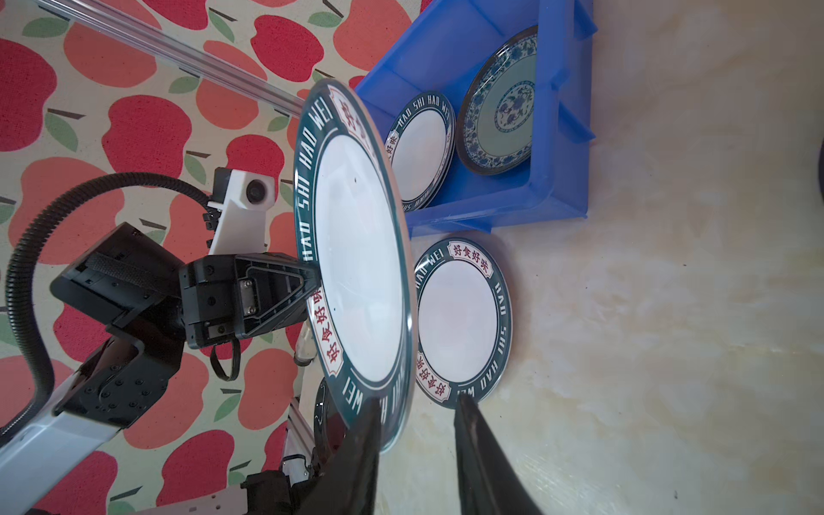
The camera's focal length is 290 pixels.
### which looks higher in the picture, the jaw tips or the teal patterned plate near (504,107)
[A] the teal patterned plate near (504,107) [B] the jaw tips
A

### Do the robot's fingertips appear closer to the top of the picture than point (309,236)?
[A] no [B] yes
A

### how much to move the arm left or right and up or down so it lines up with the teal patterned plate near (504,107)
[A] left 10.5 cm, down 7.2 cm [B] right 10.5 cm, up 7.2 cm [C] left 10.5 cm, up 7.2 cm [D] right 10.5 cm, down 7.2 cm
B

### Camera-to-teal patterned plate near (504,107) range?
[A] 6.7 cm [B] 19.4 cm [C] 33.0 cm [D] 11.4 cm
C

